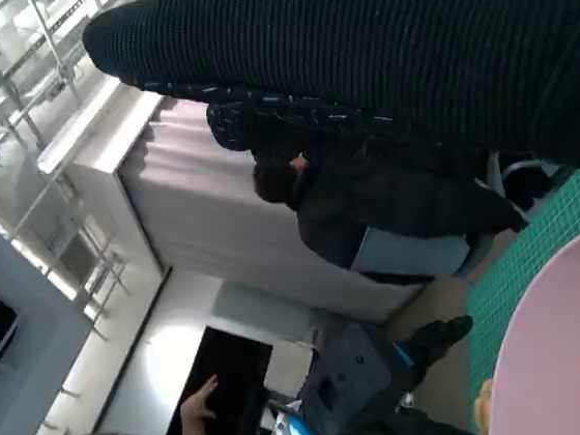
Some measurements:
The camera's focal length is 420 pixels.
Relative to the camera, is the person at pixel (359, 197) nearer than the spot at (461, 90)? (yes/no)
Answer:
No.
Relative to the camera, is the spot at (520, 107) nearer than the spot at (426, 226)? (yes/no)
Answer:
Yes.
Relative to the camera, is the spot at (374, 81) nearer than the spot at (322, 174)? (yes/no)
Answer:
Yes.
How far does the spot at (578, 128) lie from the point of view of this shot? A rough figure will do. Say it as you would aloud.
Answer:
Two inches.
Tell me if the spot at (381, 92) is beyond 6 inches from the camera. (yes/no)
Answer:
No.
